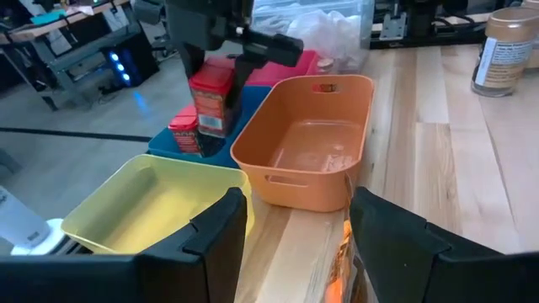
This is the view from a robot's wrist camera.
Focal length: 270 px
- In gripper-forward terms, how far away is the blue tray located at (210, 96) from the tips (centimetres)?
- 21.9 centimetres
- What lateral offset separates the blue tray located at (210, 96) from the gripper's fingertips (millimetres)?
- left 81 millimetres
